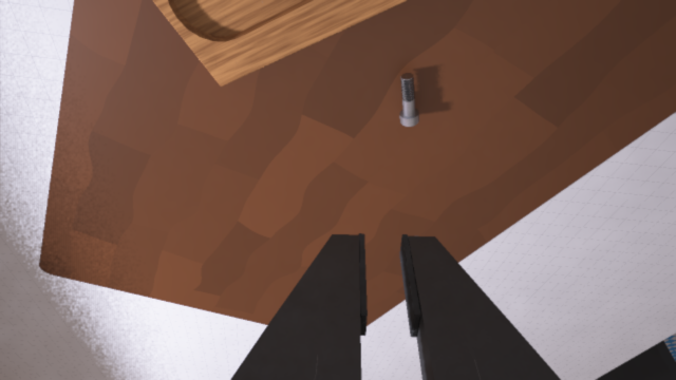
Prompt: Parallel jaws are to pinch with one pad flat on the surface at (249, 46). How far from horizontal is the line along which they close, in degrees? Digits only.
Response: 90

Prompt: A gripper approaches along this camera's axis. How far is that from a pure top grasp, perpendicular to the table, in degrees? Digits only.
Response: 47

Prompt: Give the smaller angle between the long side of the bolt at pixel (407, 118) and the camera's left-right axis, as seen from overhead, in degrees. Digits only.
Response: 80

